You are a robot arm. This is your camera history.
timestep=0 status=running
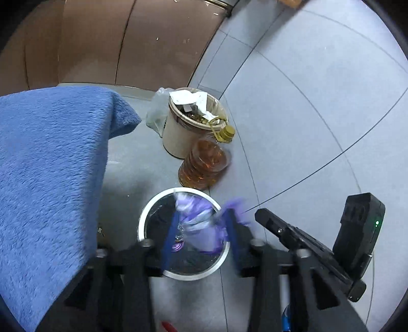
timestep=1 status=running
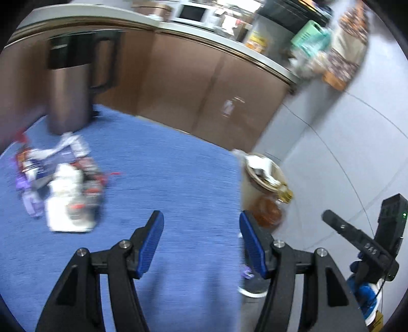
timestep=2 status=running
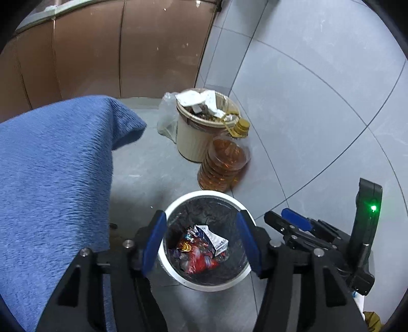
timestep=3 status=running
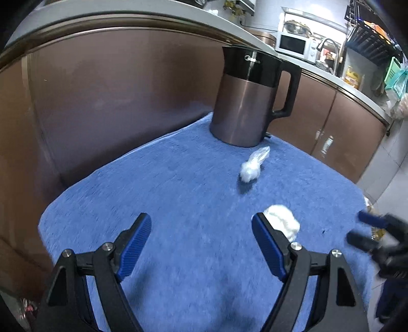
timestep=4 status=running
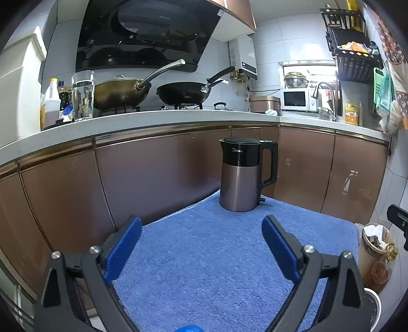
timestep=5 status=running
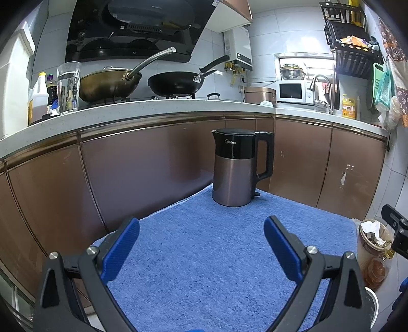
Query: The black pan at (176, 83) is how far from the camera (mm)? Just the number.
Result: 669
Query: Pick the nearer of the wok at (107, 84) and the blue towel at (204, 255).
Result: blue towel
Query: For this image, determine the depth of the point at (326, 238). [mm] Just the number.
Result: 296
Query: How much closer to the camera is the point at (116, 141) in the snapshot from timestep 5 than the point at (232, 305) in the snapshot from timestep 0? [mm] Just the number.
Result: 114
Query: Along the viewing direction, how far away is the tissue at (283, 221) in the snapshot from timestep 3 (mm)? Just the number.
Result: 188
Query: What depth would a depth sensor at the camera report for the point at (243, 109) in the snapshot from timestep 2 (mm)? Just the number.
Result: 610
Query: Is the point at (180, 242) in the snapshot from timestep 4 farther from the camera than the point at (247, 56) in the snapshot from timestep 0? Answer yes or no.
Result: no
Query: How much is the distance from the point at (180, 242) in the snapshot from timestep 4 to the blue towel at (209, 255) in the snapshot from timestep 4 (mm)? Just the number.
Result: 87
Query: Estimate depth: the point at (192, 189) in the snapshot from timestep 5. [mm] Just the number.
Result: 614
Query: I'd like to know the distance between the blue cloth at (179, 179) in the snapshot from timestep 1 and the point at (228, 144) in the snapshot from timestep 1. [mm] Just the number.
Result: 875
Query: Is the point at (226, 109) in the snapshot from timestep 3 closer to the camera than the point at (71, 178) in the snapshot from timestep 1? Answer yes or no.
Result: no
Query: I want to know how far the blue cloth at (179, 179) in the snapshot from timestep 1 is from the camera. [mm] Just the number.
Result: 298
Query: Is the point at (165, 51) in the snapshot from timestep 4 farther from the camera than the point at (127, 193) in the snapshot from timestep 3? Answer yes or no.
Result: yes
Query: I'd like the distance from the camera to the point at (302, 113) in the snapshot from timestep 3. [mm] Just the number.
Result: 819
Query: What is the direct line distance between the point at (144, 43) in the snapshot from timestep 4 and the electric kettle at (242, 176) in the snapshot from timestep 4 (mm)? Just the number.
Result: 955
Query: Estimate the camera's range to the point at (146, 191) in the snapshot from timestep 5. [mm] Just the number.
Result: 474
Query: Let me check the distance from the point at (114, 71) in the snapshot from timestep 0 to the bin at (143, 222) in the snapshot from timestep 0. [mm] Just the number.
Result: 852
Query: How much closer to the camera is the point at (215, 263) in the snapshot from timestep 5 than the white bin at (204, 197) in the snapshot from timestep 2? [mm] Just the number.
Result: 98
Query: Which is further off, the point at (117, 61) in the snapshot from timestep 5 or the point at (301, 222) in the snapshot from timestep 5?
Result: point at (117, 61) in the snapshot from timestep 5
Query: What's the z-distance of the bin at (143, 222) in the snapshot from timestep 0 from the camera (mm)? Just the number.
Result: 333
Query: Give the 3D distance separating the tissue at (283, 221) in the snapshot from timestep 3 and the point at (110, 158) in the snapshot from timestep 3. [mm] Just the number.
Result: 352
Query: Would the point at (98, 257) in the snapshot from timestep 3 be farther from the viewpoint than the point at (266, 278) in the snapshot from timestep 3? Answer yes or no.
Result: no
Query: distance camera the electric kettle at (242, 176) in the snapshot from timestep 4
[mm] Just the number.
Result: 488
